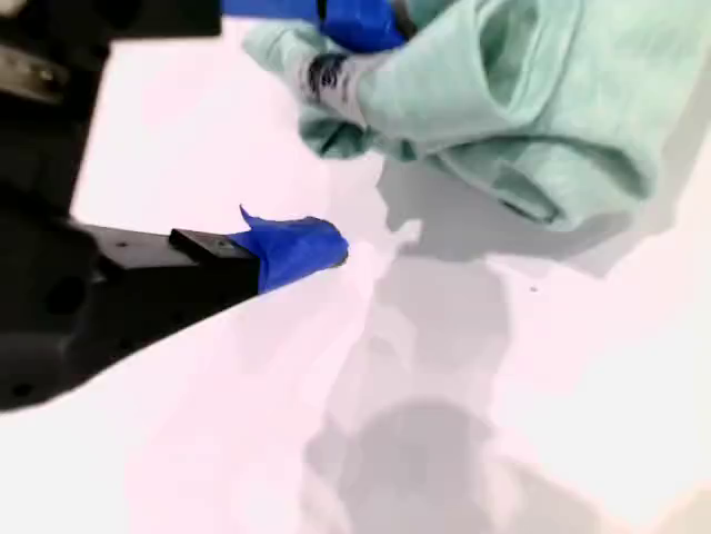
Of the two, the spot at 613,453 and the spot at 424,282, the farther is the spot at 424,282.
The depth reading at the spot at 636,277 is 3.0 inches.
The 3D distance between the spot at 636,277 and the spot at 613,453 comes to 1.2 inches.
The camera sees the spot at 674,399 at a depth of 2.8 inches.
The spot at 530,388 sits 3.3 inches from the camera.
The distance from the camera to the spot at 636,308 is 3.0 inches.
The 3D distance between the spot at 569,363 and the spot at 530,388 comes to 0.3 inches.
